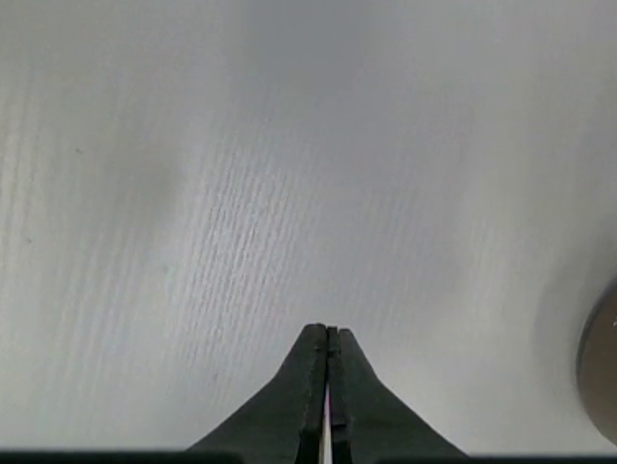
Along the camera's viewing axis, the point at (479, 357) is 31.9 cm out.
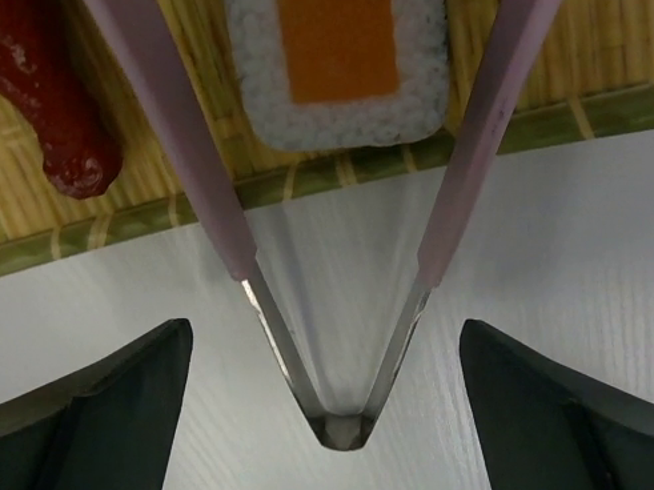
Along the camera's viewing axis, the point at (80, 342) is 17.7 cm out.
